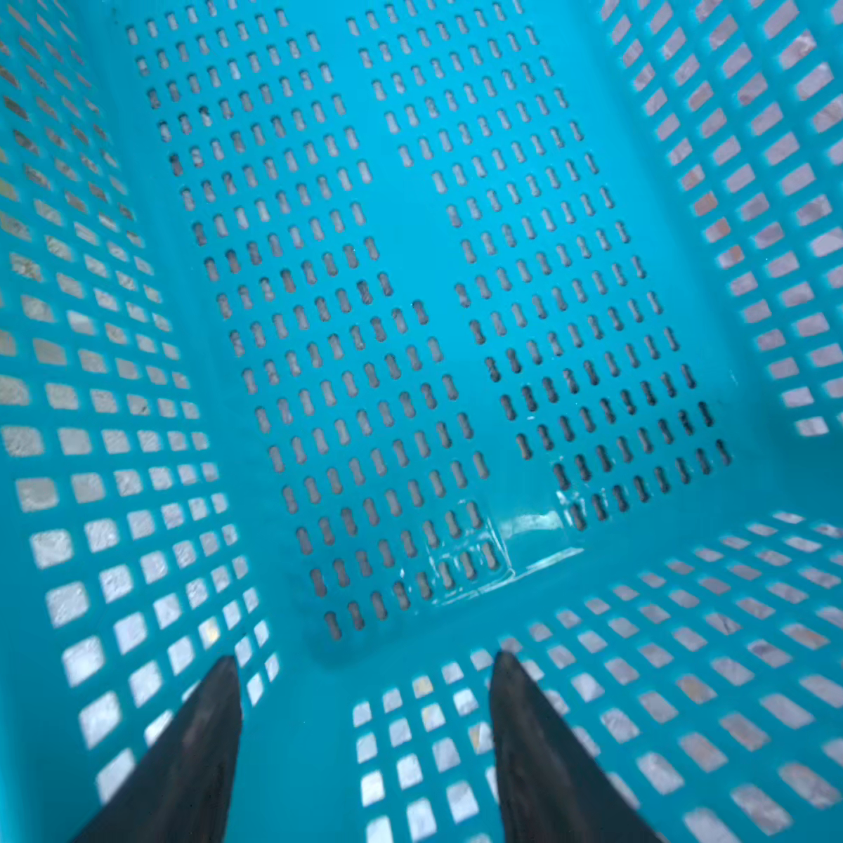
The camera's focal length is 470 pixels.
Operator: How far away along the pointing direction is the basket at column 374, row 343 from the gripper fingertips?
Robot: 115 millimeters.
